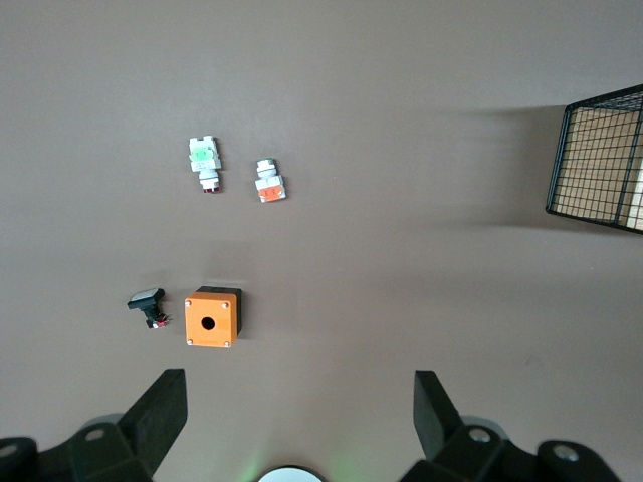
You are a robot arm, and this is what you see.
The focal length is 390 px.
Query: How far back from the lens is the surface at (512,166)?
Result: 58.2 centimeters
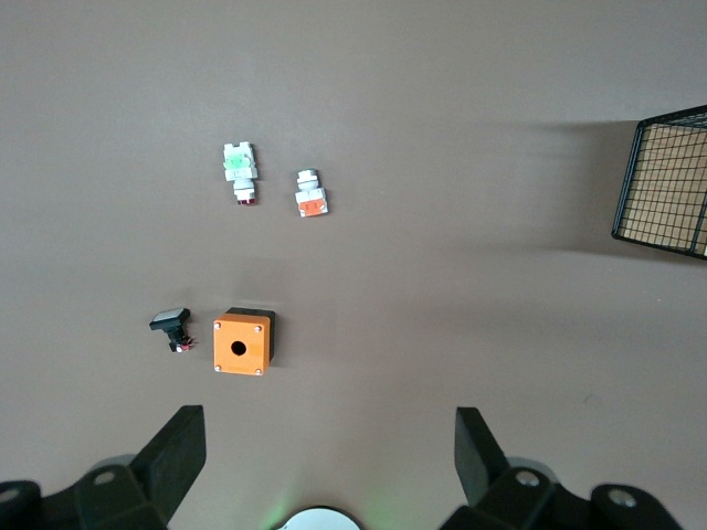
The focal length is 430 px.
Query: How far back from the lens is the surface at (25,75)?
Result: 59.7 centimeters
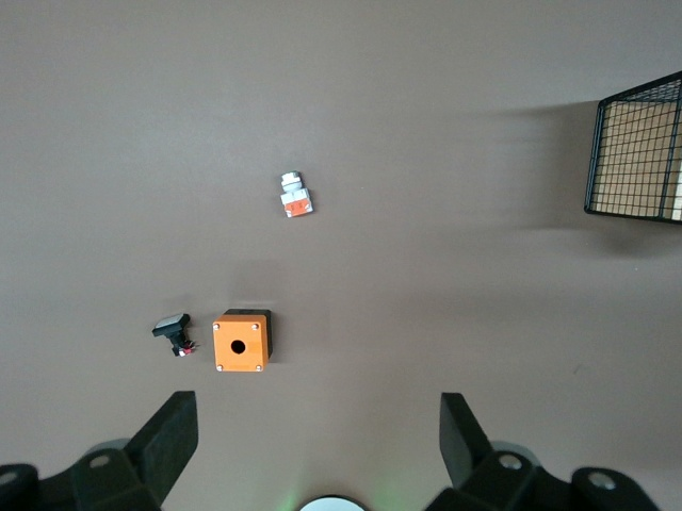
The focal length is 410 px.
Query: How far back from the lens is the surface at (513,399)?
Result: 65.9 centimeters
